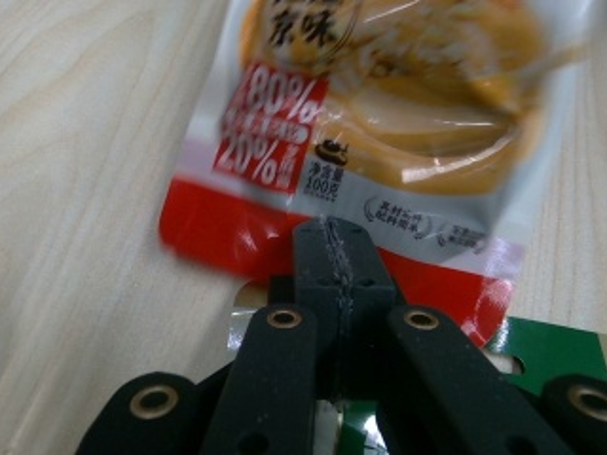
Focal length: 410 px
nearer to lens (the orange food pouch located at (382, 105) / pixel (361, 427)): Pixel (361, 427)
viewer distance to pixel (604, 300): 123 millimetres
less depth (pixel (368, 258) vs pixel (154, 397)): Pixel (154, 397)
